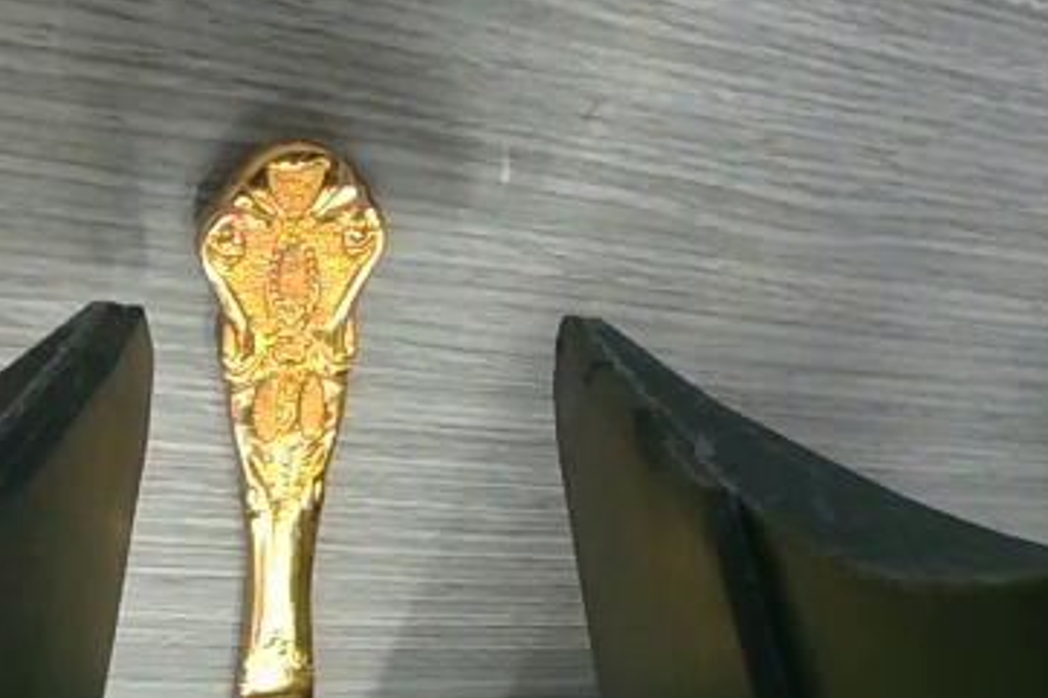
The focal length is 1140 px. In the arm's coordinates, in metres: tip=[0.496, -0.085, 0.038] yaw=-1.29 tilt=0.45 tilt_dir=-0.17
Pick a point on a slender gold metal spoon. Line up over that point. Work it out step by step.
Slender gold metal spoon: at (290, 241)
Spot straight below the gripper: (327, 273)
Error right in the picture ≈ -0.005 m
Error up in the picture ≈ 0.007 m
Picture right, in the arm's axes = (cos(yaw), sin(yaw)) = (cos(-1.29), sin(-1.29)) = (0.277, -0.961)
Picture up, in the arm's axes = (-sin(yaw), cos(yaw)) = (0.961, 0.277)
Move = error right × picture right + error up × picture up = -0.005 × (0.277, -0.961) + 0.007 × (0.961, 0.277) = (0.005, 0.007) m
Target = tip + move = (0.496, -0.085) + (0.005, 0.007) = (0.501, -0.078) m
Length of the move = √(0.005² + 0.007²) = 0.009 m
Lined up before the move (within 0.02 m)? 0.009 < 0.02, so yes
